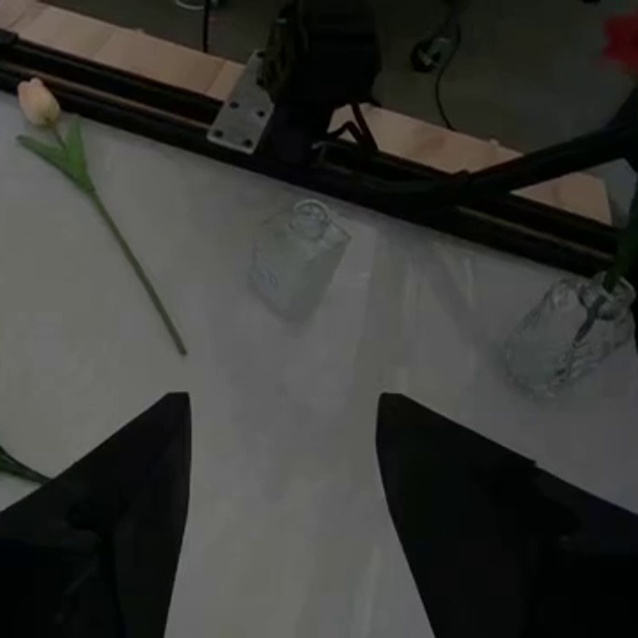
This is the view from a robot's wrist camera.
<question>Give me the width of the round vase @ (569,328), please. Use metres. A rough figure will do.</question>
<answer>0.07</answer>
<question>How long is the round vase @ (569,328) physically? Use metres. A rough figure will do.</question>
<answer>0.11</answer>
<question>Tell me the distance from the camera to the round vase @ (569,328). Use metres. A rough figure will do.</question>
<answer>0.43</answer>
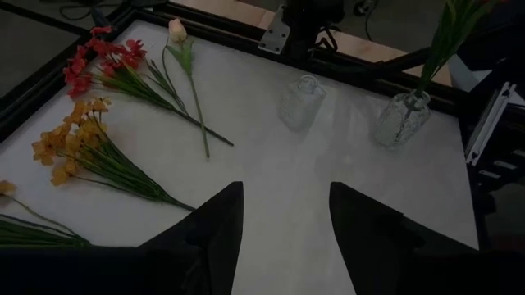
<question>Give me the width of the small jar @ (301,102), please. Use metres. A rough figure will do.</question>
<answer>0.07</answer>
<question>How long is the small jar @ (301,102) physically? Use metres. A rough figure will do.</question>
<answer>0.10</answer>
<question>Tell me the distance from the camera to the small jar @ (301,102). Use metres. A rough figure will do.</question>
<answer>0.43</answer>
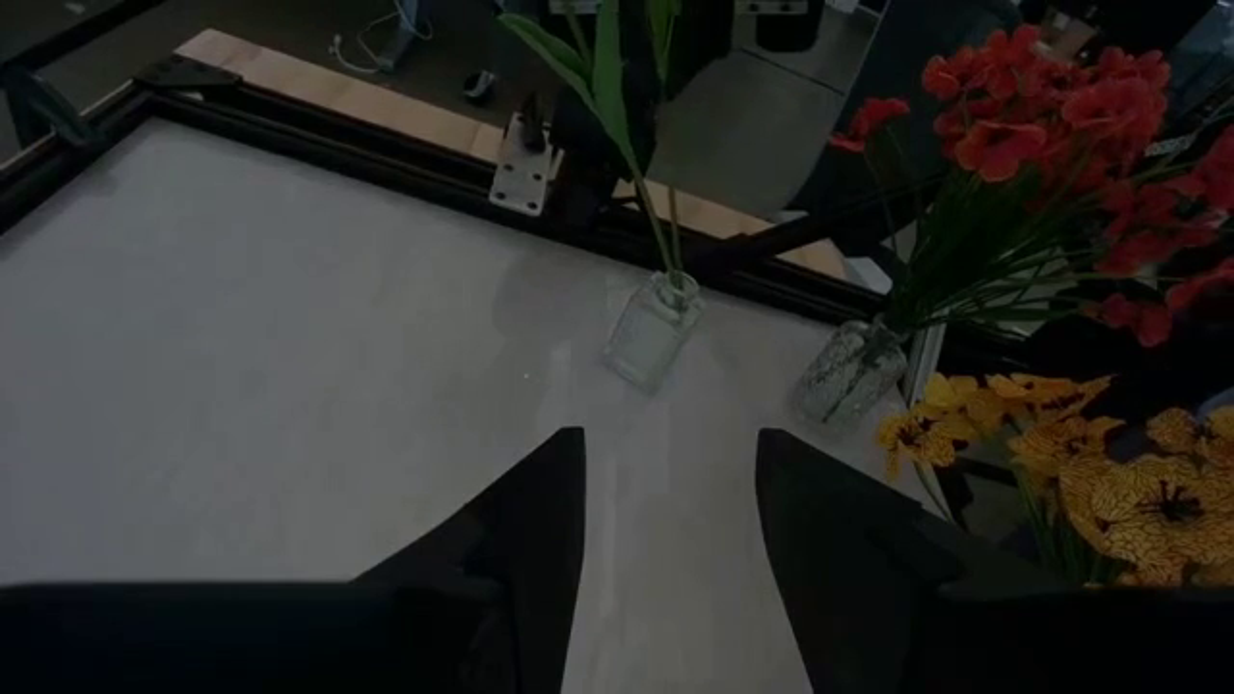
<question>Give me the width of the vase @ (851,371), please. Use metres. A rough figure will do.</question>
<answer>0.06</answer>
<question>How long is the vase @ (851,371) physically? Use metres. A rough figure will do.</question>
<answer>0.10</answer>
<question>Tell me the distance from the camera to the vase @ (851,371). Use metres. A rough figure will do.</question>
<answer>0.52</answer>
